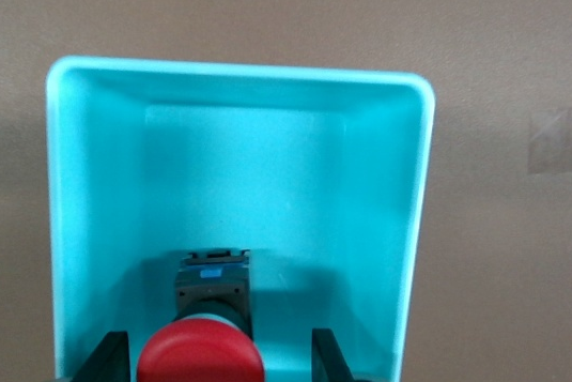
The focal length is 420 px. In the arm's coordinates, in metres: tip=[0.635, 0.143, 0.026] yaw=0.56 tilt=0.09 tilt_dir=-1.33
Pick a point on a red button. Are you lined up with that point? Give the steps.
Red button: at (199, 367)
Spot straight below the gripper: (221, 347)
Error right in the picture ≈ -0.001 m
Error up in the picture ≈ 0.019 m (measured parallel to the ground, though from here the point appears below the landing spot)
Picture right, in the arm's axes = (cos(yaw), sin(yaw)) = (cos(0.56), sin(0.56)) = (0.847, 0.531)
Picture up, in the arm's axes = (-sin(yaw), cos(yaw)) = (-0.531, 0.847)
Move = error right * picture right + error up * picture up = -0.001 * (0.847, 0.531) + 0.019 * (-0.531, 0.847) = (-0.011, 0.016) m
New position = tip + move = (0.635, 0.143) + (-0.011, 0.016) = (0.624, 0.159) m
Distance to move = sqrt((-0.011)^2 + 0.016^2) = 0.019 m
Lined up (within 0.02 m)? 0.019 < 0.02, so yes
